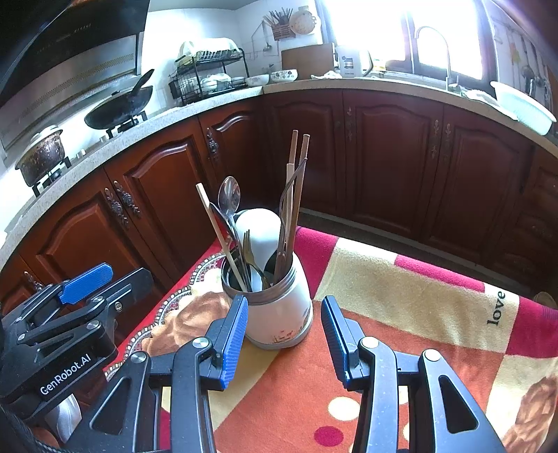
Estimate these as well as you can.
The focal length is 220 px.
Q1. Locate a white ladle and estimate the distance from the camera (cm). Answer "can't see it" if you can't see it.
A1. (260,227), 22.9 centimeters

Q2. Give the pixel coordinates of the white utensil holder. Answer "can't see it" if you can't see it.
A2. (279,314)

